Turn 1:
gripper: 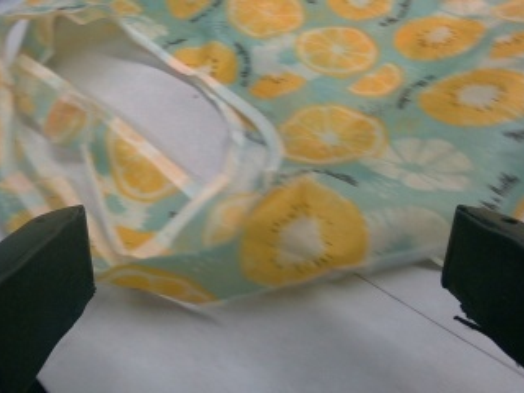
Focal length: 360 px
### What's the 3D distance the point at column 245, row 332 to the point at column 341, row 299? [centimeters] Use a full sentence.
The direct distance between the point at column 245, row 332 and the point at column 341, row 299 works out to 4 cm.

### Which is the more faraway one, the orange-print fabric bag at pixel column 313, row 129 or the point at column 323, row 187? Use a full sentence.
Of the orange-print fabric bag at pixel column 313, row 129 and the point at column 323, row 187, the more remote from the camera is the orange-print fabric bag at pixel column 313, row 129.

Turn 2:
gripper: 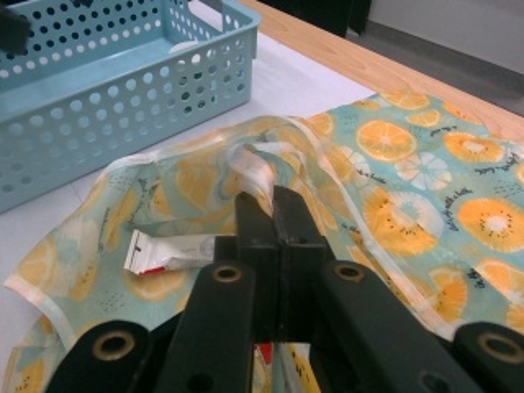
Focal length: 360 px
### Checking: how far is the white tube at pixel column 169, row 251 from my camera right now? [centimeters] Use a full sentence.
The distance from the camera to the white tube at pixel column 169, row 251 comes out to 24 cm.

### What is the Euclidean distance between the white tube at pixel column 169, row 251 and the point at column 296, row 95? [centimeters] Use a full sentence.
The point at column 296, row 95 lies at a distance from the white tube at pixel column 169, row 251 of about 23 cm.

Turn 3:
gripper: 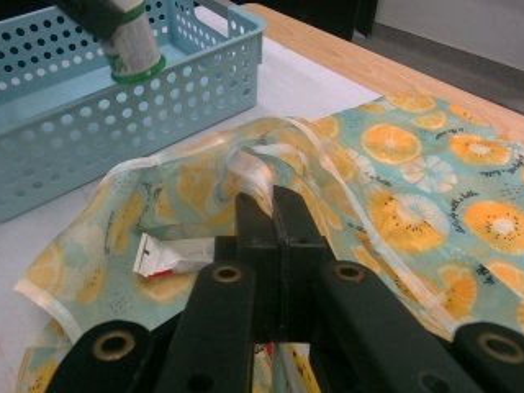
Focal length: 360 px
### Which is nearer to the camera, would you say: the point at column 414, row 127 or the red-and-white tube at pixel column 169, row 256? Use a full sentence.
Of the red-and-white tube at pixel column 169, row 256 and the point at column 414, row 127, the one nearer the lens is the red-and-white tube at pixel column 169, row 256.

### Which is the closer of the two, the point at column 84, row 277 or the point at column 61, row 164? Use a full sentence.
For the point at column 84, row 277 versus the point at column 61, row 164, closer to the camera is the point at column 84, row 277.

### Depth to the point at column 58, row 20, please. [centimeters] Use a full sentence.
Looking through the camera, the point at column 58, row 20 is about 39 cm away.

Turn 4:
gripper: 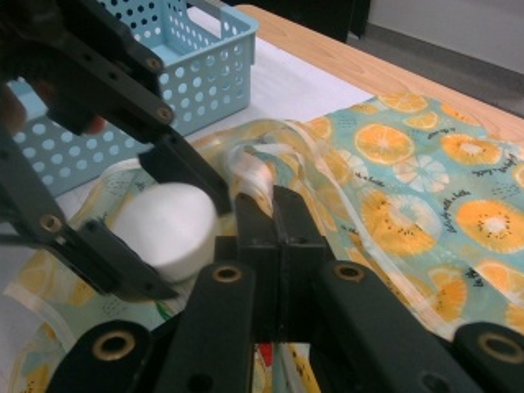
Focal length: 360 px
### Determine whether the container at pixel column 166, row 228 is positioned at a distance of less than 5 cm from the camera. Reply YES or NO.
NO.

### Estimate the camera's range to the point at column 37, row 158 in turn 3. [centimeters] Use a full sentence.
The z-distance from the camera to the point at column 37, row 158 in turn 3 is 26 cm.

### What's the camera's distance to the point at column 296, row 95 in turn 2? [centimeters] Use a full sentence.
The point at column 296, row 95 in turn 2 appears at a camera distance of 38 cm.

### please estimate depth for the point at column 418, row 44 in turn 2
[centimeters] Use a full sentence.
The depth at the point at column 418, row 44 in turn 2 is 168 cm.

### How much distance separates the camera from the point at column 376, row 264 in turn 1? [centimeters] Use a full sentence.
From the look of it, the point at column 376, row 264 in turn 1 is 14 cm from the camera.

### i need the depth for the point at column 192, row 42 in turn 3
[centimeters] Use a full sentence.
Relative to the camera, the point at column 192, row 42 in turn 3 sits at a depth of 44 cm.

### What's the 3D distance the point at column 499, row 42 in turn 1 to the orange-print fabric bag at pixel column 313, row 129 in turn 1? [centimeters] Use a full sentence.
A straight line from the point at column 499, row 42 in turn 1 to the orange-print fabric bag at pixel column 313, row 129 in turn 1 would be 11 cm long.

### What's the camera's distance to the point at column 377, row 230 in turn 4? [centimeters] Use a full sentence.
From the look of it, the point at column 377, row 230 in turn 4 is 27 cm from the camera.

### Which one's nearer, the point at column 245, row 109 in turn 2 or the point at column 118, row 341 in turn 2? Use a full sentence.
Checking the point at column 245, row 109 in turn 2 against the point at column 118, row 341 in turn 2, the one with less depth is the point at column 118, row 341 in turn 2.

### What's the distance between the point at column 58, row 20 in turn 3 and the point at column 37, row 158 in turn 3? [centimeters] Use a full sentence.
The point at column 37, row 158 in turn 3 lies at a distance from the point at column 58, row 20 in turn 3 of about 22 cm.

